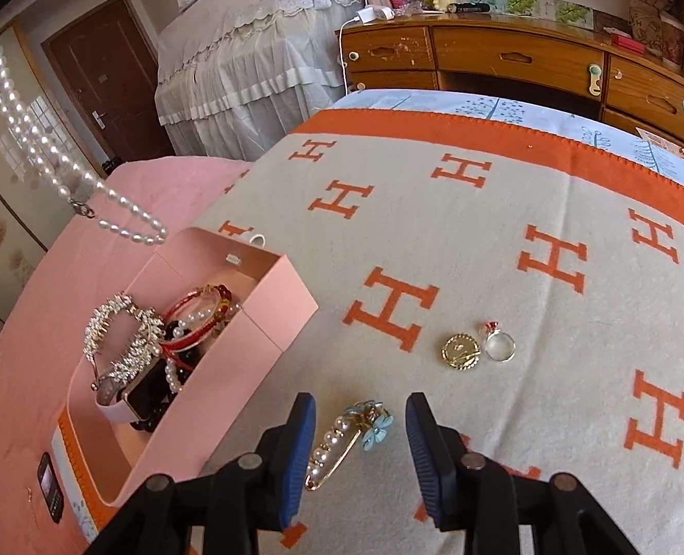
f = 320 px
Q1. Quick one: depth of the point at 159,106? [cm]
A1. 170.3 centimetres

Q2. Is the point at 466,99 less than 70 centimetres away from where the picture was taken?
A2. yes

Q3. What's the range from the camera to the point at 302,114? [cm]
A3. 111.8 centimetres

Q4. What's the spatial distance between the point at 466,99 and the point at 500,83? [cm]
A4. 57.9 centimetres

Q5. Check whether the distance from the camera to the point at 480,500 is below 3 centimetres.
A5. no

